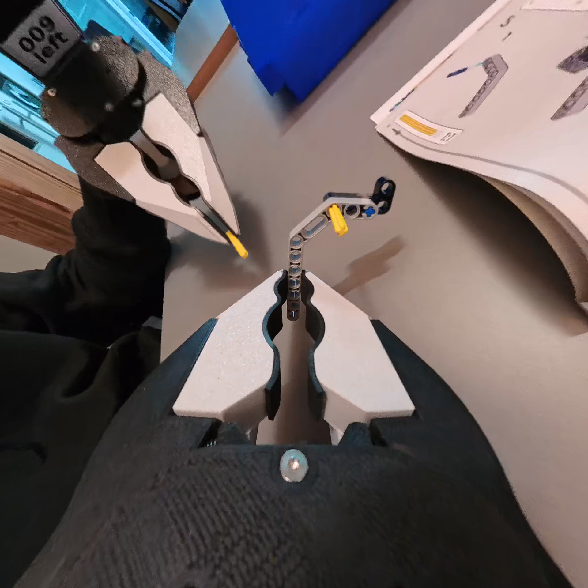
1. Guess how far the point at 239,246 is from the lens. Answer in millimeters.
154 mm from the camera.
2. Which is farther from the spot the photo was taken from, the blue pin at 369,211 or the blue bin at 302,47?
I think the blue bin.
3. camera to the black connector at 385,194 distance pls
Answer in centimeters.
About 11.2 cm from the camera.
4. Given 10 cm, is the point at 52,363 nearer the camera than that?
No.
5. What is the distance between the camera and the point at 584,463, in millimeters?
That's 77 mm.
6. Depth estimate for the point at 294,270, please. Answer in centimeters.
The camera is 13.0 cm from the point at 294,270.
